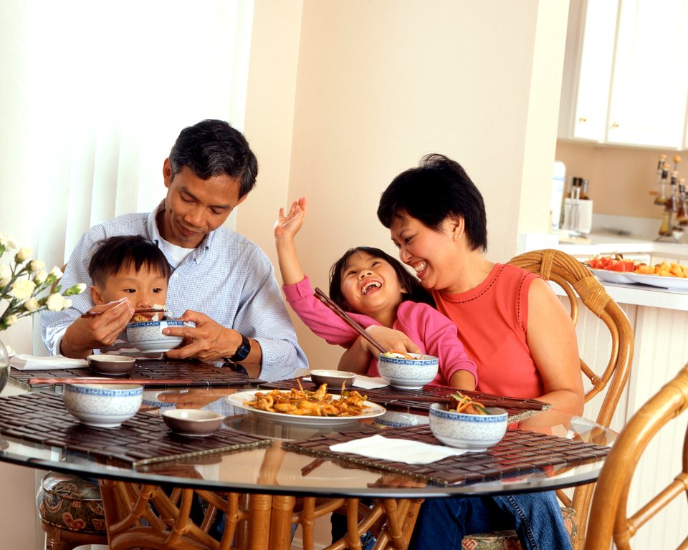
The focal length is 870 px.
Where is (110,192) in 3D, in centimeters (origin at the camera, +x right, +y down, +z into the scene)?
(-65, -23, 242)

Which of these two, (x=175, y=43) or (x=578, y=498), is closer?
(x=578, y=498)

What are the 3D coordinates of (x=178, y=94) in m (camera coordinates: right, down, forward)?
(-0.48, -0.52, 2.53)

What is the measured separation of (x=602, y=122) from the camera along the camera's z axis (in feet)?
15.4

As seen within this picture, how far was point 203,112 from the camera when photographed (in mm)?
2619

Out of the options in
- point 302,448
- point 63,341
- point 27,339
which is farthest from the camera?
point 27,339

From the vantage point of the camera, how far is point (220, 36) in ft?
8.63

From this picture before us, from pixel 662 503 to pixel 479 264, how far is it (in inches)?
48.2

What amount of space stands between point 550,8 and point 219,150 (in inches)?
43.8

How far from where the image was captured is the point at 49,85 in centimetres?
221

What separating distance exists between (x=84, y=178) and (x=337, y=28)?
1.04 m

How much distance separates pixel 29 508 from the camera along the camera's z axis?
2334mm

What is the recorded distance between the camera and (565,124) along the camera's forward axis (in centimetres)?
461

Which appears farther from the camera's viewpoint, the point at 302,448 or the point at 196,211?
the point at 196,211

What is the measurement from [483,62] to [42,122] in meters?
1.27

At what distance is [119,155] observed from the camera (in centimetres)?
242

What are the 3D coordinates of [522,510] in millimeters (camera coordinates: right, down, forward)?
(327, 432, 1599)

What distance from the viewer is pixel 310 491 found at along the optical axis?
1.02 meters

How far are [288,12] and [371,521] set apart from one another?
187 centimetres

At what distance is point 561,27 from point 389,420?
1.64 metres

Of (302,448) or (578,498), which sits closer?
(302,448)

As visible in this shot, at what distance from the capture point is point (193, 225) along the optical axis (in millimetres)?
2148

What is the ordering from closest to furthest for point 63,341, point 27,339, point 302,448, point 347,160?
1. point 302,448
2. point 63,341
3. point 27,339
4. point 347,160
